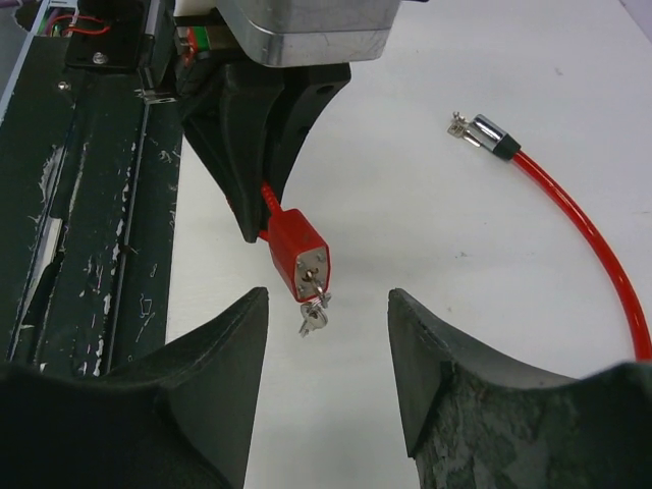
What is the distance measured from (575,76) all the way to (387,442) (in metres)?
0.56

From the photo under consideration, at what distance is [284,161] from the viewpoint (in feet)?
0.66

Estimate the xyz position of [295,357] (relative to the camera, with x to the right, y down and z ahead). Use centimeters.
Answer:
(-2.6, 8.4, 31.2)

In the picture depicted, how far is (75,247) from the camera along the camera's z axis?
0.33 meters

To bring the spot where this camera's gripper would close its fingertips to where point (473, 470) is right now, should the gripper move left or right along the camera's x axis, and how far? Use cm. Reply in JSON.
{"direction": "right", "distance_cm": 2.6}

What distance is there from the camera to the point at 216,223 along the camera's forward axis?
0.36m

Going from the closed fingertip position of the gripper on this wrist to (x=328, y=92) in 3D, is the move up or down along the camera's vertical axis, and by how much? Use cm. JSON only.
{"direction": "up", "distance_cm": 8.4}

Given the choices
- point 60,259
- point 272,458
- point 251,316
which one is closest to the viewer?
point 251,316

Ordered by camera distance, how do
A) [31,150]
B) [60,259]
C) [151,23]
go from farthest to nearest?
1. [151,23]
2. [31,150]
3. [60,259]

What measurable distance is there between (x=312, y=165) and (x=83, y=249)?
0.723ft

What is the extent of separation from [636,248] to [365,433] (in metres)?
0.35

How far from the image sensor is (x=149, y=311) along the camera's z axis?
329 mm

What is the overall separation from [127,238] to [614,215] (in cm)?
50.4

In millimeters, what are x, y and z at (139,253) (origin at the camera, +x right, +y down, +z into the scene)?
(-169, 4, 352)

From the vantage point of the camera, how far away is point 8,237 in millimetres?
319

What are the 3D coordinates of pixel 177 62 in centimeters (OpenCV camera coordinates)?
(-6.2, -7.6, 16.1)

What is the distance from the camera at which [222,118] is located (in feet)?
0.52

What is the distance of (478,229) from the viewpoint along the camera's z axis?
15.72 inches

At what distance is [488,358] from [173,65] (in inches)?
6.61

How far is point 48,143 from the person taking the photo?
36.8cm

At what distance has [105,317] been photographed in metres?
0.30

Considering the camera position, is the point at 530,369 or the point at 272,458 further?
the point at 272,458

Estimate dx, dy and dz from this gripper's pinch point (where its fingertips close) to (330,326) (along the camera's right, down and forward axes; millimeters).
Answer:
(1, 45, 179)

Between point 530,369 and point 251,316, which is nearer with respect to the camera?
point 530,369

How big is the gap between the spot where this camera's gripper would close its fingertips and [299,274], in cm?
2.9

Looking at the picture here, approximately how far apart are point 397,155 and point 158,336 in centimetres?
29.5

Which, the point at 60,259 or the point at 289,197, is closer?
the point at 60,259
